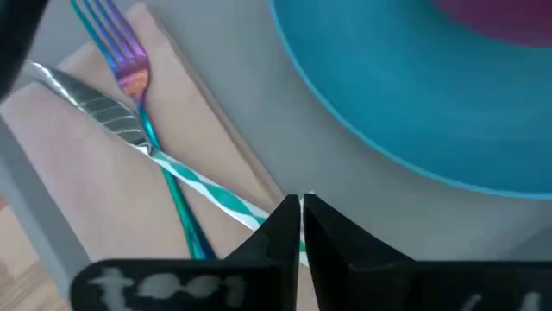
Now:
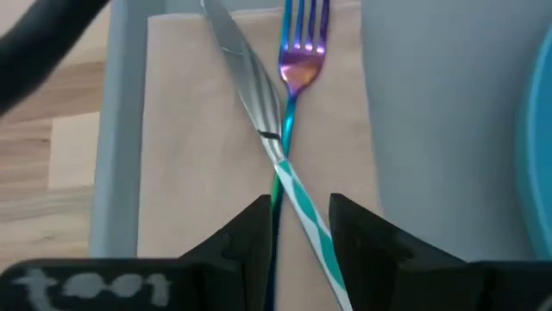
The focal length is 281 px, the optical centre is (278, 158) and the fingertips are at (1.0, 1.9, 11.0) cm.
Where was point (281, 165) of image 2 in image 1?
[158, 157]
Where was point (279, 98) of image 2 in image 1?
[129, 110]
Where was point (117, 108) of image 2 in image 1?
[19, 190]
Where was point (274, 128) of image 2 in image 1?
[141, 135]
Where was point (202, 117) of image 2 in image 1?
[87, 157]
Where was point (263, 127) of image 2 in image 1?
[129, 139]
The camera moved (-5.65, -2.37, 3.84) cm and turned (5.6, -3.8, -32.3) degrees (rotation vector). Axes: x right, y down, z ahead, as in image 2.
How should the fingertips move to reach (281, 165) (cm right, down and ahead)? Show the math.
Match in image 1: (158, 157)
Lens distortion: small
Corrected for the turn = (158, 157) rotated by (-5.6, 3.8, 32.3) degrees = (190, 126)
Shift in x = 190 − 281 = -91 px
Pixels from centre = 190 − 278 = -88 px
Depth = (focal length × move right − pixels from centre × move ahead) ÷ shift = (281 × (-5.65) − (-88) × 3.84) ÷ (-91) = (-1587.65 − (-337.92)) ÷ (-91) = -1249.73 ÷ (-91) = 13.7 cm
Right of the camera = (x − centre x) × depth ÷ focal length = (281 − 278) × 13.7 ÷ 281 = 0.1 cm
Down from the camera = (y − centre y) × depth ÷ focal length = (165 − 158) × 13.7 ÷ 281 = 0.3 cm
From the fingertips = (right, down, depth) − fingertips = (0.1, 0.3, 13.7) − (1.0, 1.9, 11.0) = (-0.9, -1.6, 2.7) cm
Between the fingers? no
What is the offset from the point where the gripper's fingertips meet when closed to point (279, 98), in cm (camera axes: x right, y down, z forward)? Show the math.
Match in image 1: (129, 110)
Lens distortion: small
Corrected for the turn = (129, 110) rotated by (-5.6, 3.8, 32.3) degrees = (193, 74)
Shift in x = 193 − 279 = -86 px
Pixels from centre = 193 − 278 = -85 px
Depth = (focal length × move right − pixels from centre × move ahead) ÷ shift = (281 × (-5.65) − (-85) × 3.84) ÷ (-86) = (-1587.65 − (-326.4)) ÷ (-86) = -1261.25 ÷ (-86) = 14.7 cm
Right of the camera = (x − centre x) × depth ÷ focal length = (279 − 278) × 14.7 ÷ 281 = 0.1 cm
Down from the camera = (y − centre y) × depth ÷ focal length = (98 − 158) × 14.7 ÷ 281 = -3.1 cm
From the fingertips = (right, down, depth) − fingertips = (0.1, -3.1, 14.7) − (1.0, 1.9, 11.0) = (-0.9, -5.0, 3.7) cm
Between the fingers? no
